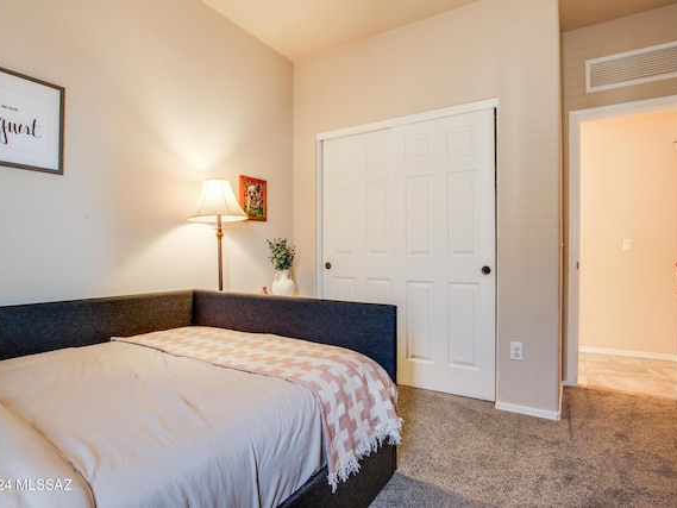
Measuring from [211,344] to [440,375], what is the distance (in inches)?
69.3

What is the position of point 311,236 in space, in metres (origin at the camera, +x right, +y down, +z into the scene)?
(-0.24, -0.16, 3.33)

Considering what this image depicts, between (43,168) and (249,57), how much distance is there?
69.4 inches

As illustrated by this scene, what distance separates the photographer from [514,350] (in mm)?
2391

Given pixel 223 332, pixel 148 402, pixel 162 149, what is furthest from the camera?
pixel 162 149

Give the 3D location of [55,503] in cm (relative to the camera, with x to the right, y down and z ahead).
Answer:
(-44, 39, 59)

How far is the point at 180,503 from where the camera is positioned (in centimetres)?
73

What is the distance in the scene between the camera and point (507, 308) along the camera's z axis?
7.92 feet

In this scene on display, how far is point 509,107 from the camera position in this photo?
242 cm

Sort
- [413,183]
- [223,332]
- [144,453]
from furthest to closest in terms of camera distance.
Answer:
[413,183] > [223,332] > [144,453]

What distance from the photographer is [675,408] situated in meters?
2.38

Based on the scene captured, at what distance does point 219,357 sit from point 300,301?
0.51 m

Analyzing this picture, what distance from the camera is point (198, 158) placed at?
2551mm

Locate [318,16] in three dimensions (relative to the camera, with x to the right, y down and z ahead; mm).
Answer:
(-146, -1734, 2714)

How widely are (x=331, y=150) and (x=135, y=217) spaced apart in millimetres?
1696

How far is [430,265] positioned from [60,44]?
2494 millimetres

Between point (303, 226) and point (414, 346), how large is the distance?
4.65 feet

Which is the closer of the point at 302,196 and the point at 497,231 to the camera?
the point at 497,231

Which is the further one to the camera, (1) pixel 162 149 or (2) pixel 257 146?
(2) pixel 257 146

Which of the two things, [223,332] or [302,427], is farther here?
[223,332]

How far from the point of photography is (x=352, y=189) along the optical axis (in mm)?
3144

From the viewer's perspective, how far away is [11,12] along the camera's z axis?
1681 mm

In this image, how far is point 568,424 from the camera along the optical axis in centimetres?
220
